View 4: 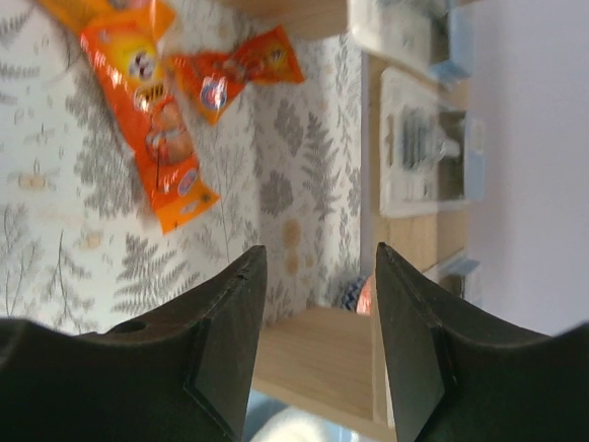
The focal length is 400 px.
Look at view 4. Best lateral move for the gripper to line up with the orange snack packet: left.
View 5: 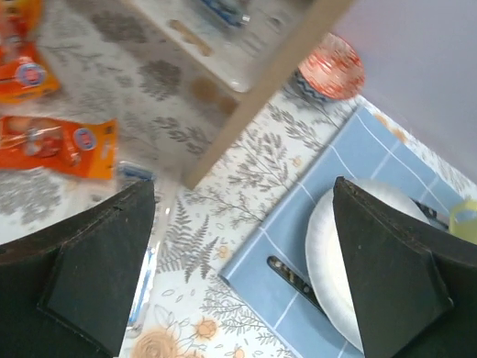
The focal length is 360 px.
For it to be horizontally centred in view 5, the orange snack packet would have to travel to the right.
